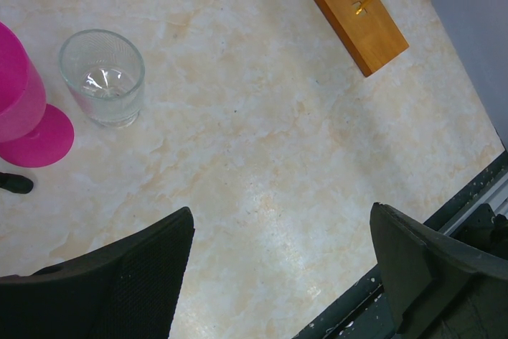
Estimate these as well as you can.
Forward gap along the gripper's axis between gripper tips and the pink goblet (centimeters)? around 10 cm
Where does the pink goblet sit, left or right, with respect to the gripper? left
